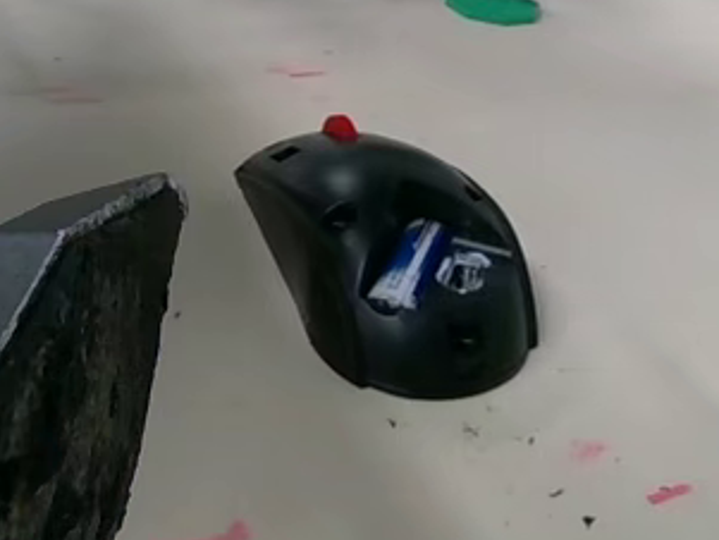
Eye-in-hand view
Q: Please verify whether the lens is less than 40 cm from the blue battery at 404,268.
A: yes
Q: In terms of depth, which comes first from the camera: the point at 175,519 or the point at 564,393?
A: point at 175,519
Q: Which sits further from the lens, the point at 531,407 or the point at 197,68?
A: point at 197,68
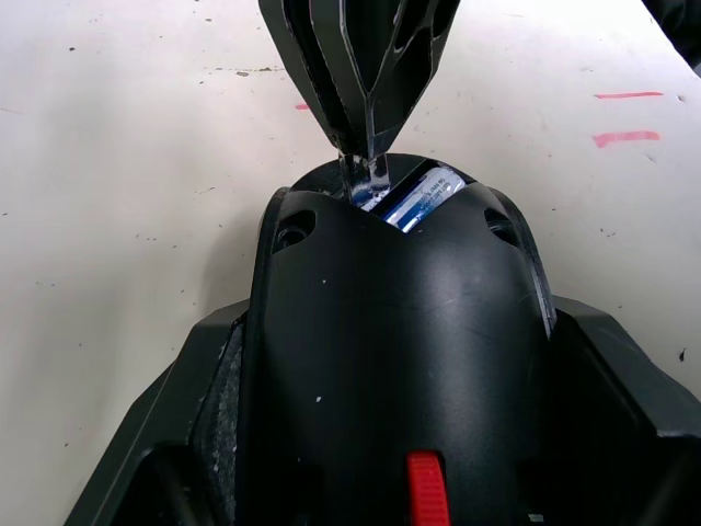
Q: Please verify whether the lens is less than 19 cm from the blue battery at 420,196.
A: yes
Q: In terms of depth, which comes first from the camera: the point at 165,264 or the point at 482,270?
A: point at 482,270
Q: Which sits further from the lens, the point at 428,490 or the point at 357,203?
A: point at 357,203
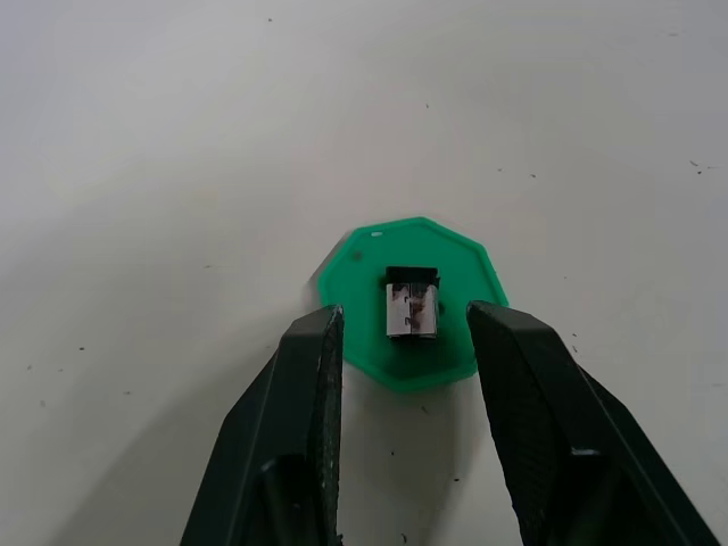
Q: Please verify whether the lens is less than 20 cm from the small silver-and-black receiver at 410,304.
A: yes
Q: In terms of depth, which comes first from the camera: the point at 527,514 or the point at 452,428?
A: point at 527,514
